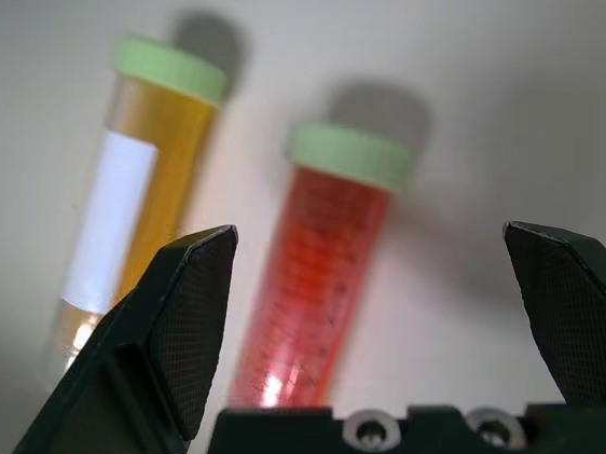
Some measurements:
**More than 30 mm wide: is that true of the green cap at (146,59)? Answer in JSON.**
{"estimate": false}

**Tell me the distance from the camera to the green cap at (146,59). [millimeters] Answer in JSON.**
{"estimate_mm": 126}

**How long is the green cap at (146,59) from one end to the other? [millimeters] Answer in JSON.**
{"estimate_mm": 34}

